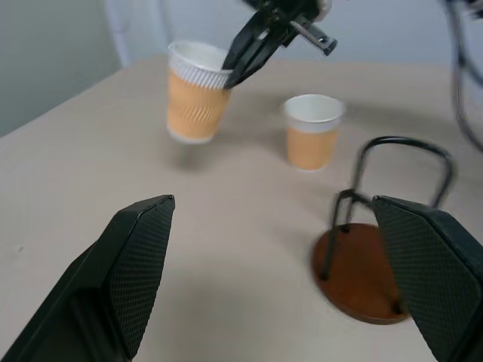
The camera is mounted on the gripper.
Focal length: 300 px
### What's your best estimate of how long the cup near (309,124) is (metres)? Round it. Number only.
0.10

